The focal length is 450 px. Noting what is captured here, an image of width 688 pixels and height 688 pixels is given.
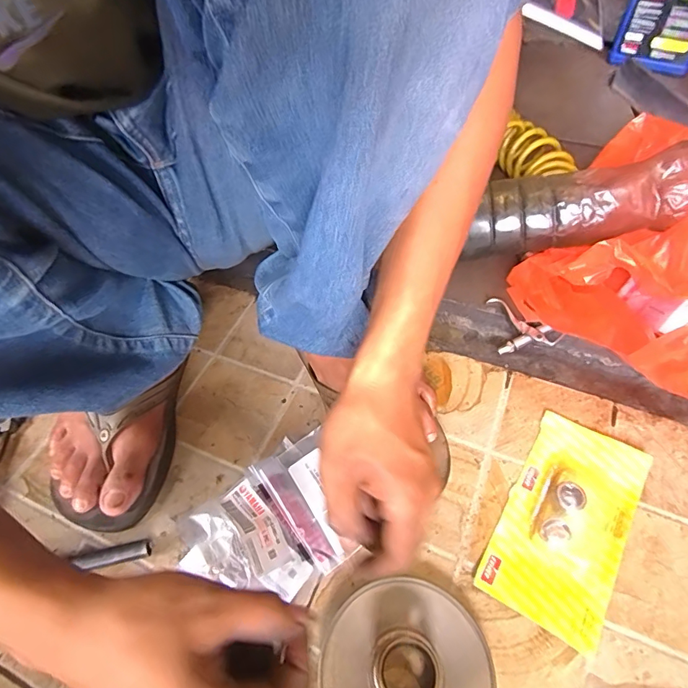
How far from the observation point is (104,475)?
0.400 m

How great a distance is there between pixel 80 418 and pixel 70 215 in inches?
9.24

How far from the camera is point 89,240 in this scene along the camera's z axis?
10.61 inches

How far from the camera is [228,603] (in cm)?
23.1

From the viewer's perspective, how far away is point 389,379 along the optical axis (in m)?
0.299

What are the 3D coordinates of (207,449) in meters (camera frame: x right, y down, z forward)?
(-0.131, 0.101, 0.432)

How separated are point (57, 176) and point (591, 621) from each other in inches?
17.47

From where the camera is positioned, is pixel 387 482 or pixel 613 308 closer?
pixel 387 482

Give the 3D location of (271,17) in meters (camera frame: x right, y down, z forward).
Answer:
(-0.021, -0.094, 0.130)

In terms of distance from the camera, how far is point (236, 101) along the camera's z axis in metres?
0.165

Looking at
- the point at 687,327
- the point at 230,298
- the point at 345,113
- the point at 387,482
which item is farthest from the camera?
the point at 230,298

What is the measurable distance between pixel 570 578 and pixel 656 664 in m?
0.071

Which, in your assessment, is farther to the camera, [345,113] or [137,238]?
[137,238]

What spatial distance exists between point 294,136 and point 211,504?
30.5 centimetres

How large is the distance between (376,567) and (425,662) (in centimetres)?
9.8

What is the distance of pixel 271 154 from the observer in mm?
195

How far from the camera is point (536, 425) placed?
43.0cm

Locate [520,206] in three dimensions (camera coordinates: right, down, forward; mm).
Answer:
(182, -143, 466)

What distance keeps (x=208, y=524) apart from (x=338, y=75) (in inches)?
13.21

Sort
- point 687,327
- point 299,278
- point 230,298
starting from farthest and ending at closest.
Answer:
1. point 230,298
2. point 687,327
3. point 299,278

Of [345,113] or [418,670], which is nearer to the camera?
[345,113]

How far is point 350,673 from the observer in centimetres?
31.9

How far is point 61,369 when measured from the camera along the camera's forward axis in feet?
0.907
